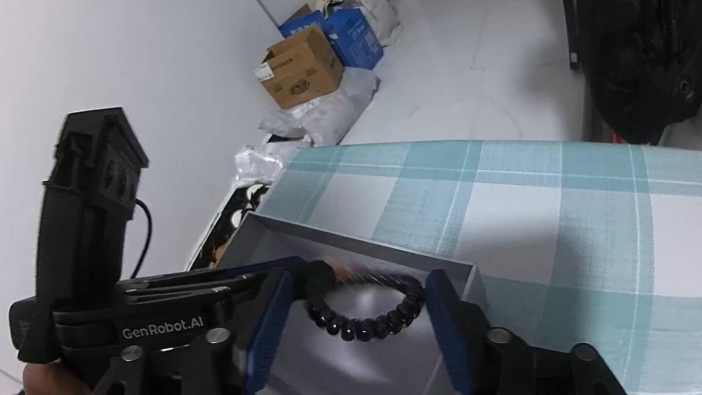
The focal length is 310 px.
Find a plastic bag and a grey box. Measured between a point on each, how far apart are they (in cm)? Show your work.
Plastic bag: at (330, 115), depth ~ 102.4 cm
Grey box: at (385, 394), depth ~ 15.8 cm
Gap across the image ~ 40.8 cm
Depth gap = 102.4 - 15.8 = 86.6 cm
Total distance = sqrt(gap across the image**2 + depth gap**2) = sqrt(40.8**2 + 86.6**2) = 95.7 cm
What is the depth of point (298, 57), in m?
0.976
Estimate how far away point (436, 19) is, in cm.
138.1
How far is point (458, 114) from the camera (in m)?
0.895
